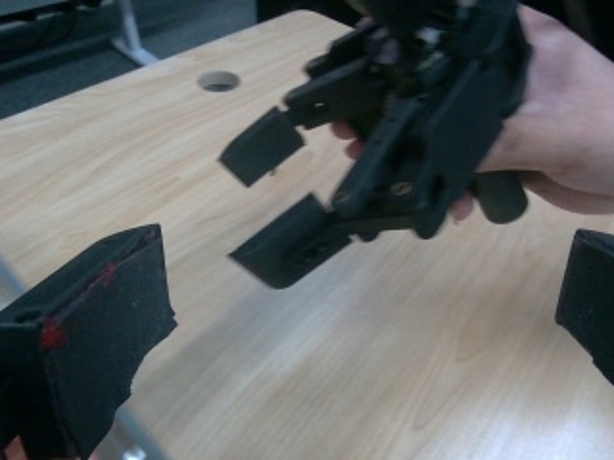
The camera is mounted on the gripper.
the surface at (505, 152) depth from viewpoint (centimetres)	15.4
shallower of the surface at (524, 242) and the surface at (64, 309)	surface at (64, 309)
the surface at (419, 198) depth value (centimetres)	12.6
extra depth of the surface at (183, 39) over the surface at (6, 259) (centimetres)	144.8
the surface at (336, 276) camera depth (centimetres)	32.5
3D dist the surface at (6, 259) to the surface at (183, 39) (centimetres)	169.2
